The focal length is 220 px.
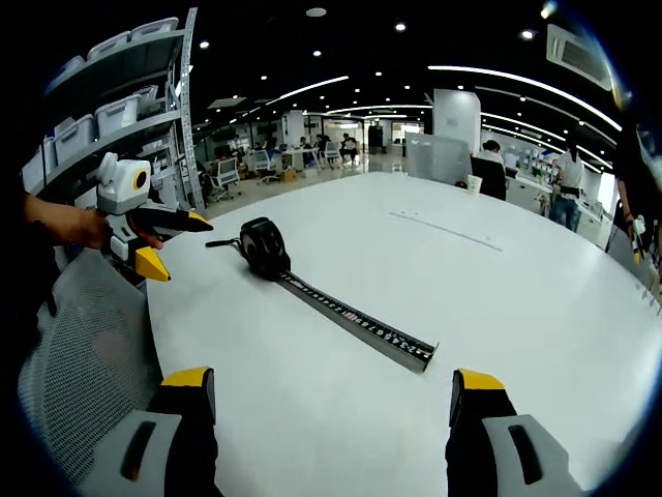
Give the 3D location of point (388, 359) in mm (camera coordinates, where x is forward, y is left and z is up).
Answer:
(202, -55, -96)

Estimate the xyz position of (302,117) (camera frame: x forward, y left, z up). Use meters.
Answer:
(4.981, 0.861, 4.022)

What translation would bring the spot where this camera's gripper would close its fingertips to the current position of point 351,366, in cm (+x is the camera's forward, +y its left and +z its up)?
(7.4, -1.3, -3.8)

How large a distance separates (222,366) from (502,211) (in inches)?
34.58

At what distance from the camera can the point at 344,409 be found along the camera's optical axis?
6.29 inches

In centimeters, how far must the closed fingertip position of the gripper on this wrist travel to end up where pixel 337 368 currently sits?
8.2

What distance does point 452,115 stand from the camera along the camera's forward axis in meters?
3.708

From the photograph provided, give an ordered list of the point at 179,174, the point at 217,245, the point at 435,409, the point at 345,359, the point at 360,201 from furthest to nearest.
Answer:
the point at 179,174, the point at 360,201, the point at 217,245, the point at 345,359, the point at 435,409

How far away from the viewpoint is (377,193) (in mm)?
730

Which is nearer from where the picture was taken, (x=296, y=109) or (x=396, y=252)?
(x=396, y=252)

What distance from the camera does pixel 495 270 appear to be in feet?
1.031

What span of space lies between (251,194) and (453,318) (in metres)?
4.337

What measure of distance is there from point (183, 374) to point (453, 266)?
37.9cm

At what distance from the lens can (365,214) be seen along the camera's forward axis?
1.781ft

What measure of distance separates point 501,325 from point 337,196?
0.614 metres

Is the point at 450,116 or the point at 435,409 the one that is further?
the point at 450,116

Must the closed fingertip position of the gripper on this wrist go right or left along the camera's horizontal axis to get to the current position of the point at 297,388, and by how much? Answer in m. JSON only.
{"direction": "left", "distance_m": 0.038}

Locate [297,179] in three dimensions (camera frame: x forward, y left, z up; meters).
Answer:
(4.485, 0.799, 1.850)

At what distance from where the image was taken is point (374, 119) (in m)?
4.880

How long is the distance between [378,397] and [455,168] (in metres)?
1.364

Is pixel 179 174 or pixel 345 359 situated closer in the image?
pixel 345 359

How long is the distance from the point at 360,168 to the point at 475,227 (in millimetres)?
4934

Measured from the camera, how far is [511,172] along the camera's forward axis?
6.490ft

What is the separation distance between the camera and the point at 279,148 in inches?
195.69

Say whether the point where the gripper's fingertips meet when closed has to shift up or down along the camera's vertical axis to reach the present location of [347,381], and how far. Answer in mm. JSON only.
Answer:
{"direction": "down", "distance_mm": 48}

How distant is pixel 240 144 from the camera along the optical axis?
16.068 ft

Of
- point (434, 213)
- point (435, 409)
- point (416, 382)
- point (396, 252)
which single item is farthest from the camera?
point (434, 213)
